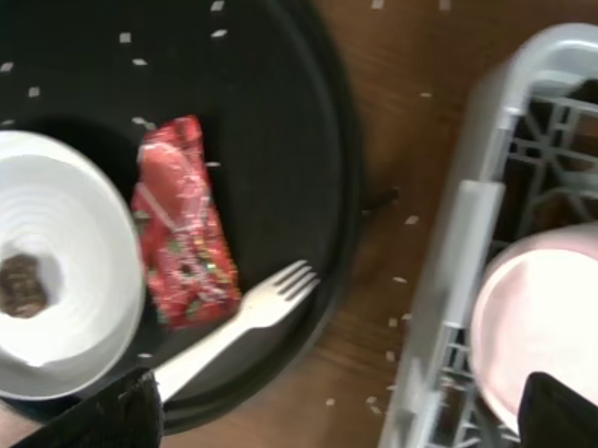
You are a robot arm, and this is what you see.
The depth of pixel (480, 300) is 24.2 cm.
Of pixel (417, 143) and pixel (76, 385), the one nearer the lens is pixel (417, 143).
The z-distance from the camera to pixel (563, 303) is 20.8 cm.
